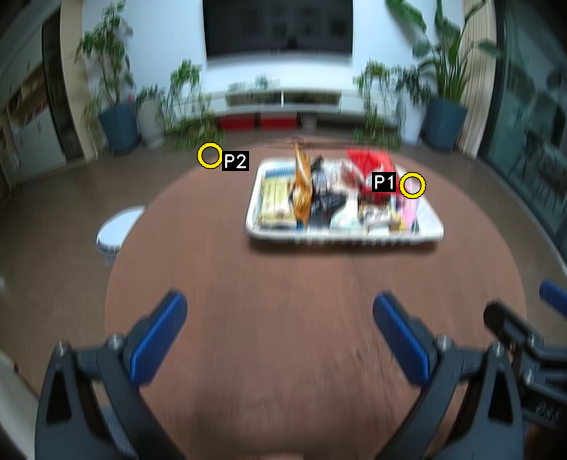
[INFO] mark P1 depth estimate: 0.327 meters.
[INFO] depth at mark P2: 1.629 meters.
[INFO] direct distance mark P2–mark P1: 1.596 meters.
